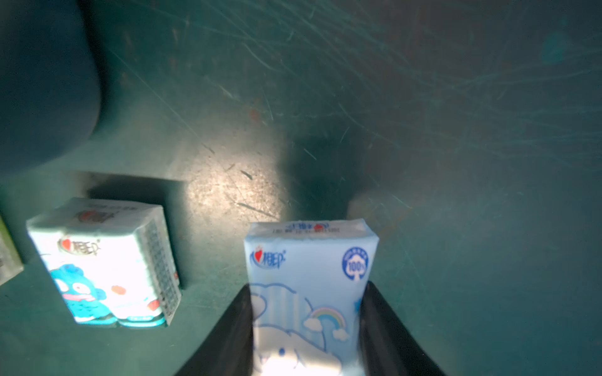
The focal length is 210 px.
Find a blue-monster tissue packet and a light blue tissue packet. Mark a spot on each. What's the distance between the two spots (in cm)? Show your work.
Blue-monster tissue packet: pixel (104, 260), depth ≈ 10.8 cm
Light blue tissue packet: pixel (309, 276), depth ≈ 7.5 cm
Difference in the image plane ≈ 10.5 cm
Depth difference = 10.8 − 7.5 = 3.3 cm
Distance = √(difference in the image plane² + depth difference²) = √(10.5² + 3.3²) = 11.0 cm
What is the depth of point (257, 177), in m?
0.121
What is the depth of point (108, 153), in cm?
11.6
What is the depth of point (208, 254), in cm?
14.1
